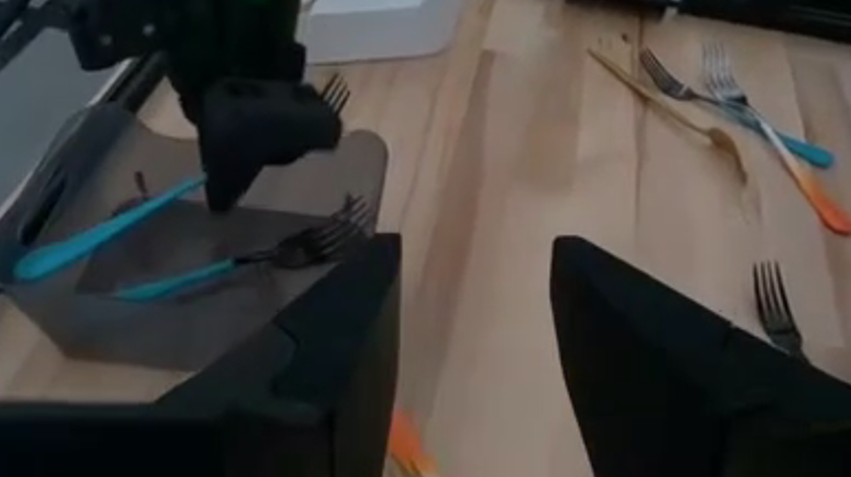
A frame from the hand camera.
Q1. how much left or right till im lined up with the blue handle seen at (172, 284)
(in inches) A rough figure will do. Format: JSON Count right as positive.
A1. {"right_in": -6}

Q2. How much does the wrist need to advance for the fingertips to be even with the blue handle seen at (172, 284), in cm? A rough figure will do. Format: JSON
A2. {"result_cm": 28}

